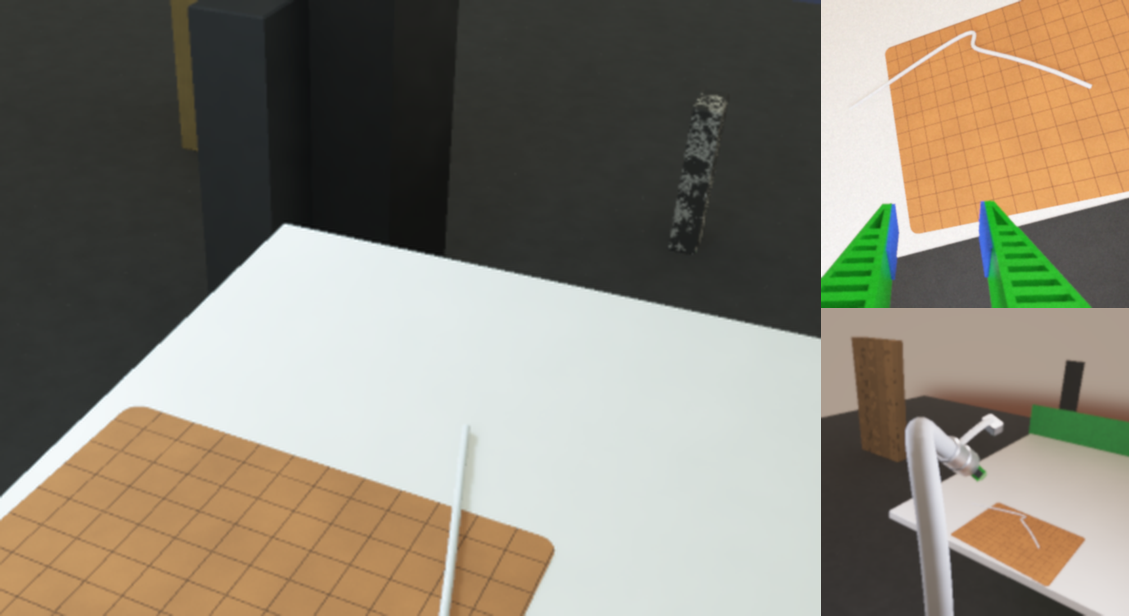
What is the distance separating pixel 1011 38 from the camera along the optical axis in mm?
428

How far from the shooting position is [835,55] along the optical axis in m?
0.482

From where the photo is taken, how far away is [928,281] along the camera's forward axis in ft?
4.222

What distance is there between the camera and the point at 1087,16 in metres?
0.415

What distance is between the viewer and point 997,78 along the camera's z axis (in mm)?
419

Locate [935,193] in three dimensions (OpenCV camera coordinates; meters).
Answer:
(-0.050, 0.050, 0.399)

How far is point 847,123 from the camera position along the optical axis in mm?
449

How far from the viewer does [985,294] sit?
4.060 feet

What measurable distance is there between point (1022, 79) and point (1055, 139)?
86mm

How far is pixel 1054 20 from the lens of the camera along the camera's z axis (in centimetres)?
42.3

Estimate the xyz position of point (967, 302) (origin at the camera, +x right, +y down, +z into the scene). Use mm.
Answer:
(-30, 570, 1242)

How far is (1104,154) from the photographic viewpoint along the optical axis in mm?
373

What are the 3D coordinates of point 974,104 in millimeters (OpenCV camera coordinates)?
(-1, -63, 417)
